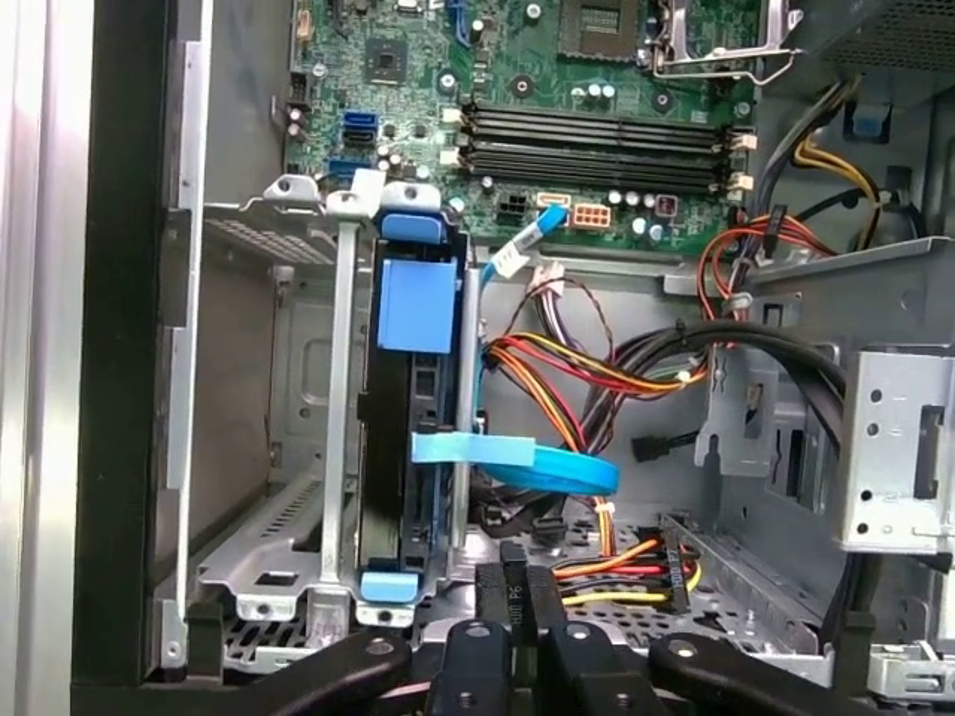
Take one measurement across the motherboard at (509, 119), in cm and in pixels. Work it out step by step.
Real span: about 23.6 cm
Opposite edges: (287, 109), (747, 131)
Apparent span = sqrt((747 - 287)^2 + (131 - 109)^2) = 461 px
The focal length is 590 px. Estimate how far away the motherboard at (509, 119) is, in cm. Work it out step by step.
Distance from the camera = focal length * real span / apparent span = 590 * 23.6 / 461 = 30.2 cm
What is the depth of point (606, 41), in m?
0.305
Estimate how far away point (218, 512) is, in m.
0.233
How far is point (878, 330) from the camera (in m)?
0.211
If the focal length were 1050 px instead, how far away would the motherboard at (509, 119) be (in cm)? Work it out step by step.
Distance from the camera = focal length * real span / apparent span = 1050 * 23.6 / 461 = 53.8 cm
